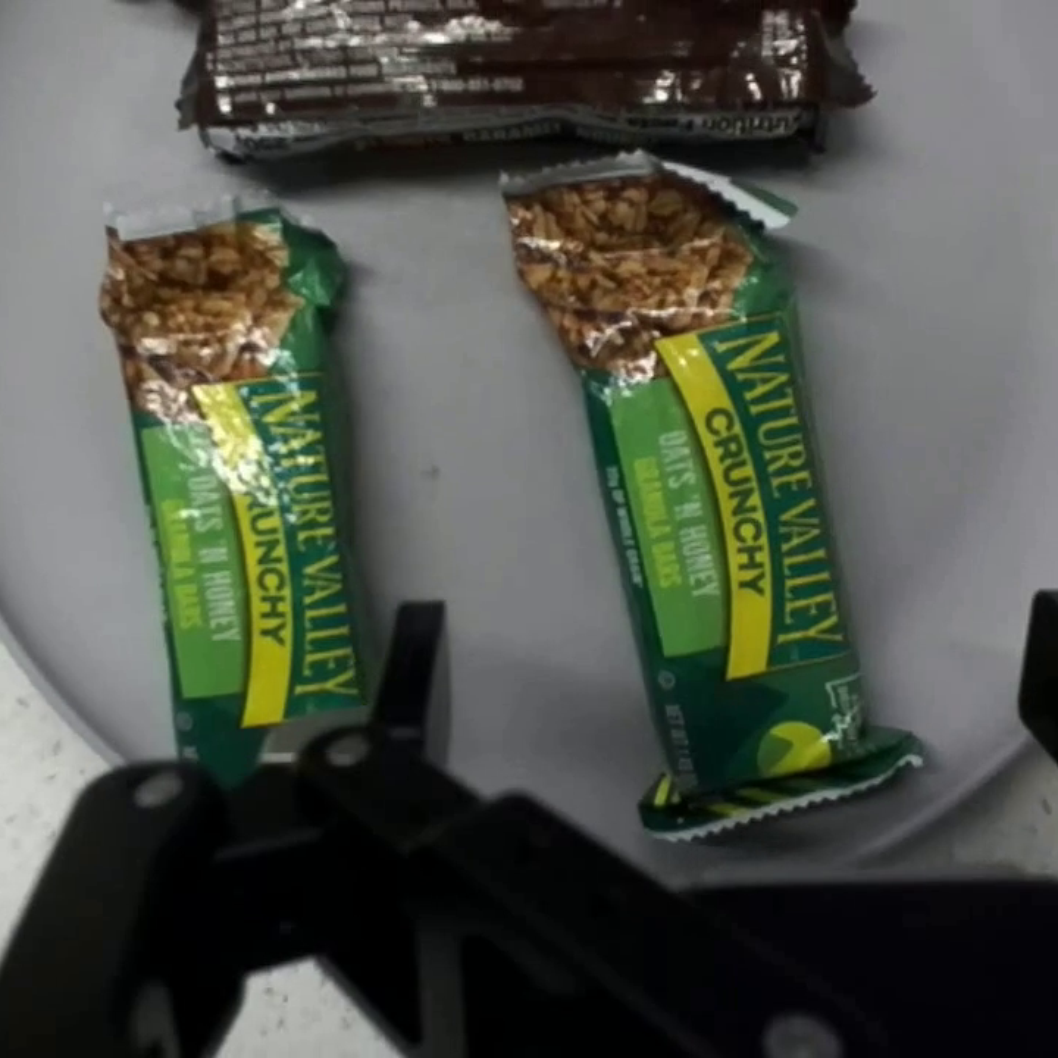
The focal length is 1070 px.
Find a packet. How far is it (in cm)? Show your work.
Position in the image: (647, 262)
Edge pixels: (637, 153), (786, 811)
Apparent size = sqrt((786 - 637)**2 + (811 - 153)**2) = 675 px
Real size ~ 12.5 cm
Distance from the camera = focal length * real size / apparent size = 1070 * 12.5 / 675 = 19.8 cm
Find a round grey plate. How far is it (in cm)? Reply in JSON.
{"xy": [1019, 232], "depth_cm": 21.3}
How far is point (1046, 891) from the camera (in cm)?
9.0
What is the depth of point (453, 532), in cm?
23.0
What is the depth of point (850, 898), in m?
0.090
